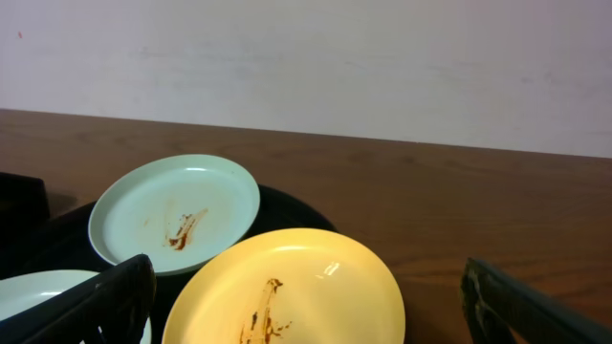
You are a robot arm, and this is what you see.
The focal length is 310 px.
(1) For alignment with the plate seen at x=175, y=211, what lateral step should the arm take?
Solution: 14.9 centimetres to the left
(2) Compute the distance between the fingertips and the wet small tray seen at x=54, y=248.
Solution: About 35.3 centimetres
